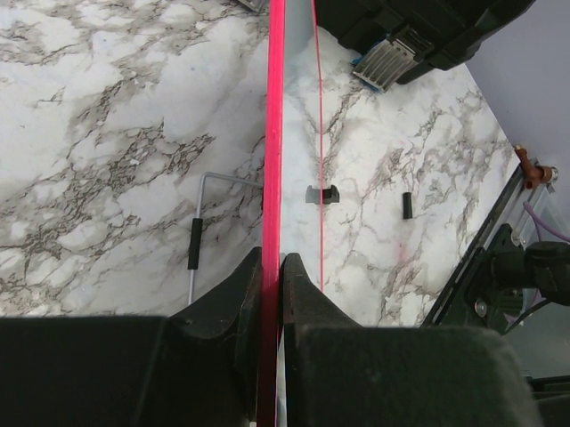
**As seen in the photo, which lies farther from the camera: pixel <516, 190> or pixel <329, 296>?**
pixel <516, 190>

**What's the z-distance of pixel <313, 165> from the camera? (in centimetres) Digits only.**
43.3

**Is pixel <419, 130> more remote from the camera than pixel <119, 255>?**
Yes.

**What's the camera depth reading for pixel <342, 155>? (in centimetres) Digits only.**
48.3

**Guess how far pixel <203, 112> is from the lens. (in centimetres) Digits only.**
38.9

**What distance separates pixel <119, 255> from pixel <419, 130>? (in centimetres) Digits only.**
48.8

**I'm wondering how far pixel <313, 165> is from pixel <342, 155>. (in centimetres) Digits only.**
6.9

**distance pixel <516, 190> and pixel <203, 112>
(in centimetres) Digits only.**
64.4

